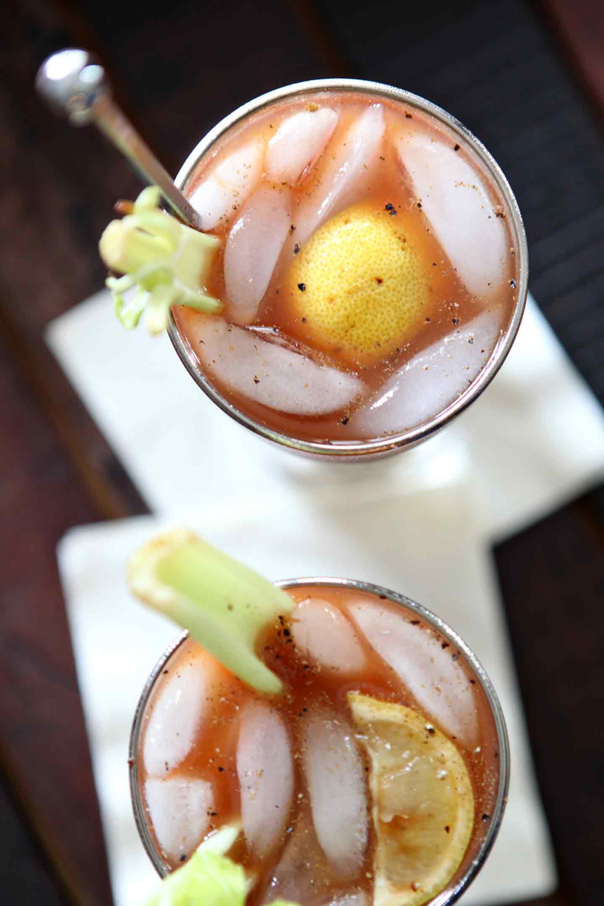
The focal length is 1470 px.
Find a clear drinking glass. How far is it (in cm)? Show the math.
Location: (503, 209)
Opposite edges: (356, 459), (372, 82)
Apparent span = √((372 − 356)² + (459 − 82)²) = 377 px
Real span ≈ 8.8 cm
Depth = focal length × real span / apparent span = 1470 × 8.8 / 377 = 34.3 cm
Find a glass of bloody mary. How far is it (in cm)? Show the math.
Location: (350, 269)
Opposite edges: (348, 82), (353, 456)
Apparent span = √((353 − 348)² + (456 − 82)²) = 374 px
Real span ≈ 8.7 cm
Depth = focal length × real span / apparent span = 1470 × 8.7 / 374 = 34.2 cm
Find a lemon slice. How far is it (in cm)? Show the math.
Location: (364, 284)
Opposite edges: (311, 343), (420, 218)
Apparent span = √((420 − 311)² + (343 − 218)²) = 166 px
Real span ≈ 3.8 cm
Depth = focal length × real span / apparent span = 1470 × 3.8 / 166 = 33.7 cm
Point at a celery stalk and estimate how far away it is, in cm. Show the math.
Location: (212, 600)
Opposite edges: (147, 544), (281, 681)
Apparent span = √((281 − 147)² + (681 − 544)²) = 192 px
Real span ≈ 4.1 cm
Depth = focal length × real span / apparent span = 1470 × 4.1 / 192 = 31.4 cm
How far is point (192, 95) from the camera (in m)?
0.405
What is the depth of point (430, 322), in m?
0.338
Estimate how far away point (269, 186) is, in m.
0.340
